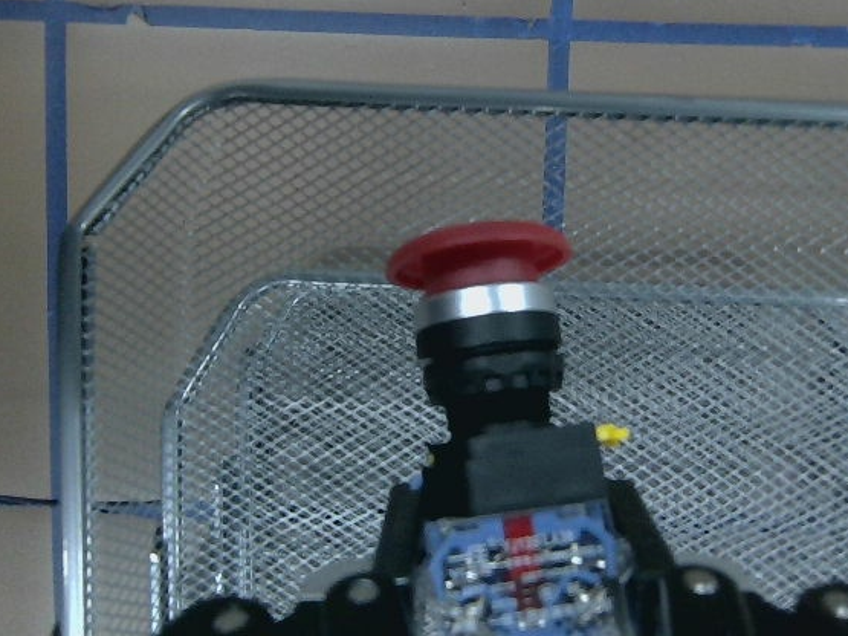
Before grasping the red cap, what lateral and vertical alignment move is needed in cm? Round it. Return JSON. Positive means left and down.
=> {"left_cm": 1, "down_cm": -6}
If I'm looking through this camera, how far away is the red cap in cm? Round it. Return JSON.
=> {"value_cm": 16}
